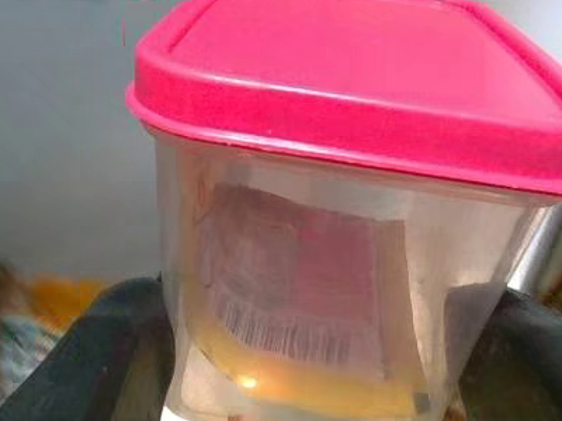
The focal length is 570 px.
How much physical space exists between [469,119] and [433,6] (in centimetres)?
7.0

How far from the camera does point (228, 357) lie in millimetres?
96

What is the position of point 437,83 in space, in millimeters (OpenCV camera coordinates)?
(19, -16, 72)

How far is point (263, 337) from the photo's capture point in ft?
0.308

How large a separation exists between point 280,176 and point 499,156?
2.4 centimetres

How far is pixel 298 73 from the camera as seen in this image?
0.220 feet

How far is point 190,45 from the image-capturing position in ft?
0.254

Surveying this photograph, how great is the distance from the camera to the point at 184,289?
0.279 ft

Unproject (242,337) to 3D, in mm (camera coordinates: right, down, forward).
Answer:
(-6, 21, 93)

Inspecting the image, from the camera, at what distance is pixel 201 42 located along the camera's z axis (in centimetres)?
7.9

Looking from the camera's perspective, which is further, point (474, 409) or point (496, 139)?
point (474, 409)

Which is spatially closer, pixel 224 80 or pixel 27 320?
pixel 224 80

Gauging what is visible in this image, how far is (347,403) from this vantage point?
0.328 feet

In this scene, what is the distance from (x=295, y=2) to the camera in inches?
4.34

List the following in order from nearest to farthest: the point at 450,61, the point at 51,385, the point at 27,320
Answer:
1. the point at 51,385
2. the point at 450,61
3. the point at 27,320

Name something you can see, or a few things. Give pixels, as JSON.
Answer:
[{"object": "container", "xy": [343, 233]}]
